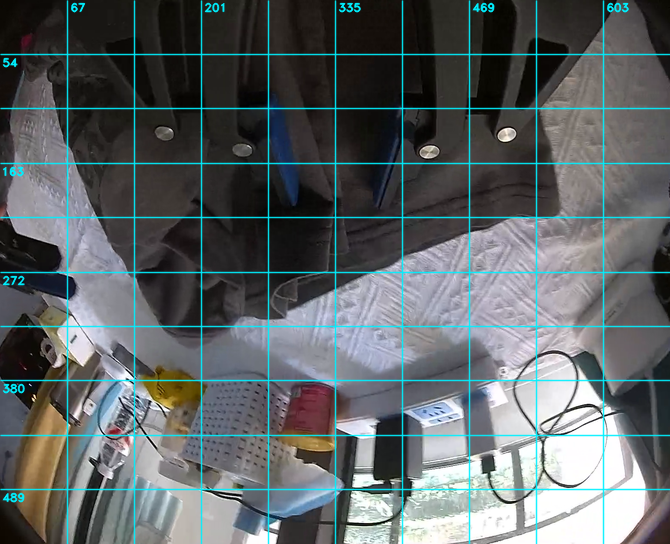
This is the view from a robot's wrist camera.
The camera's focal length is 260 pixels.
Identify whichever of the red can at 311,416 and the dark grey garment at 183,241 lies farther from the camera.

the red can

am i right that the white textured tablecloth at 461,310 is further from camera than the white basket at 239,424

no

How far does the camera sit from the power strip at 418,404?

21.4 cm

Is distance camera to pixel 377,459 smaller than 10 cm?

no

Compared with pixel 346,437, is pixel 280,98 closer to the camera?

yes

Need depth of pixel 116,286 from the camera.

21.0 cm

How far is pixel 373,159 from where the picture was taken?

11.0 cm

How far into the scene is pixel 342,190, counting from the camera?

12.2 cm

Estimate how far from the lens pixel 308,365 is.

23.4 cm

